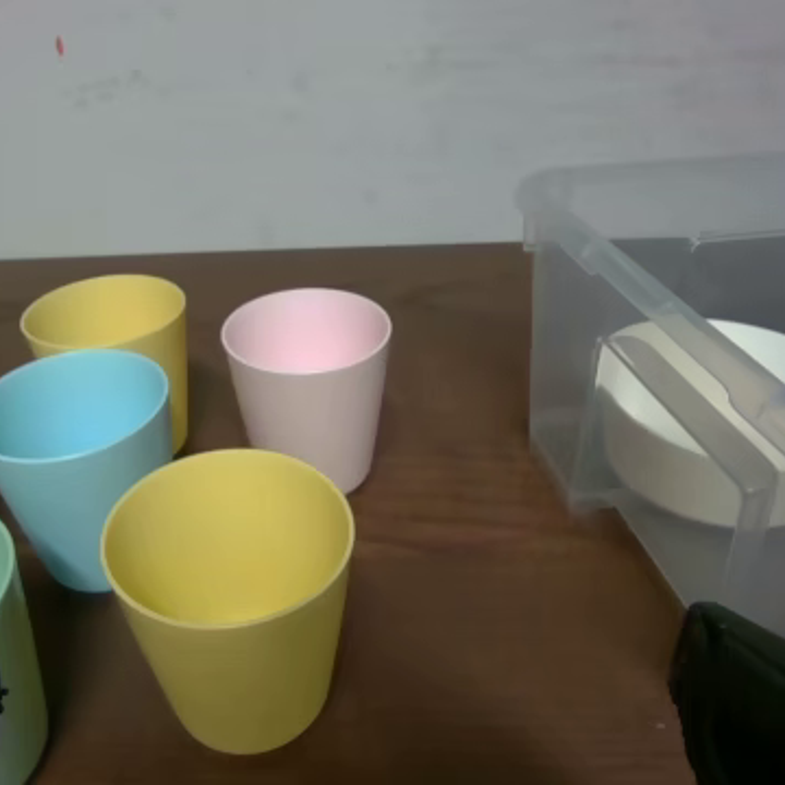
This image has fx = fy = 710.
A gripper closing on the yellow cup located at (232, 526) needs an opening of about 6.8 centimeters.
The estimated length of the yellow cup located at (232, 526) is 9.7 centimeters.
